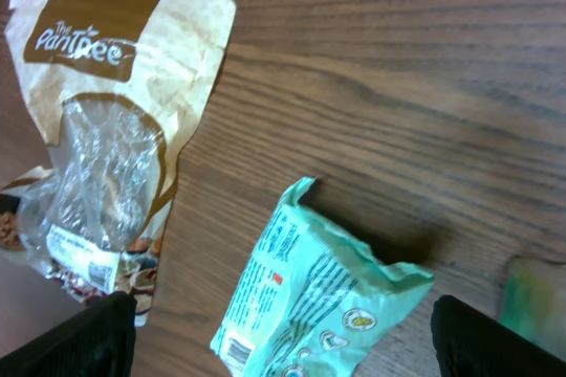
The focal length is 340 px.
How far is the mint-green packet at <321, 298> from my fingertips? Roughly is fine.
42mm
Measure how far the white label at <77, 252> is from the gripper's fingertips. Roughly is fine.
181mm
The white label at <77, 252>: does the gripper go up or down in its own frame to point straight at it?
down
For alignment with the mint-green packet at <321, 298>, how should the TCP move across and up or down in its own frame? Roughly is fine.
right: 12mm and down: 25mm
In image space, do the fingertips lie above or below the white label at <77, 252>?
below
